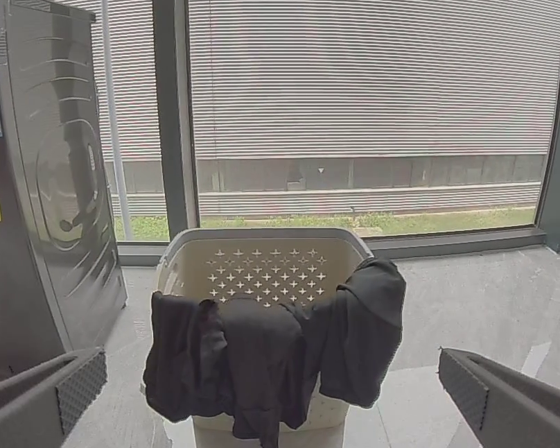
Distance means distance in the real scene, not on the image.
Point [97, 338] lies at a distance from point [35, 44] of about 27 inches.
Comparing point [514, 219] and point [217, 299], the more distant object is point [514, 219].
Of point [482, 9] and point [205, 286], the one sitting further away is point [482, 9].
The Euclidean distance from point [217, 299] to point [120, 250] measures 24 inches.
